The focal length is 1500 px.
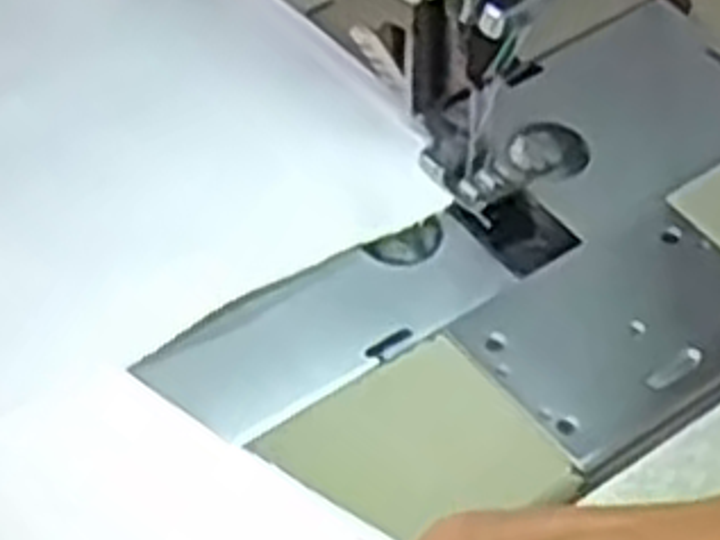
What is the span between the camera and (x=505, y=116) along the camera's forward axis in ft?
1.39

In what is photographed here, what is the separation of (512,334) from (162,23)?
14.6 centimetres

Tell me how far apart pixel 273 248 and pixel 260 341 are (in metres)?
0.03

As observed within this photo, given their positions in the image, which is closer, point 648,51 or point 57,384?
point 57,384

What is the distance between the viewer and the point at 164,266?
38.9cm

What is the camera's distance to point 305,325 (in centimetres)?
37.7

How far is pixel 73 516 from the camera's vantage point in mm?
336

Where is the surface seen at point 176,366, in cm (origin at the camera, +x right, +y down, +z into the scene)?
(-4.4, 2.3, 36.3)

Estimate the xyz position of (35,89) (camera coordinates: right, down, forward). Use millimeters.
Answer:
(-88, -49, 429)

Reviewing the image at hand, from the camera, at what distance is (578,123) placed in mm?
427

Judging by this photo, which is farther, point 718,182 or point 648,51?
point 648,51

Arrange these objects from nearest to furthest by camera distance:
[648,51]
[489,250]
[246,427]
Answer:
[246,427], [489,250], [648,51]

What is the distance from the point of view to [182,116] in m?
0.42

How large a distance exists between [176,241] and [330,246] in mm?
40

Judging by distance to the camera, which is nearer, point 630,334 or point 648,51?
point 630,334

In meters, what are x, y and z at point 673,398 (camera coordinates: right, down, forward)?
(0.077, 0.031, 0.364)

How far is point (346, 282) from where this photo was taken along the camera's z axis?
0.39 m

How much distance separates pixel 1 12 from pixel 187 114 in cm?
6.9

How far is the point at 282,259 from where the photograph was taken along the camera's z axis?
391 mm

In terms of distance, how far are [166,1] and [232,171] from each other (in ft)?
0.22

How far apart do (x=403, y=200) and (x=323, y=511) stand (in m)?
0.10

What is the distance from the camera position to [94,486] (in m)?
0.34

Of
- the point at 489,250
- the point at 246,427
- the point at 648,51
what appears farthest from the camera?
the point at 648,51
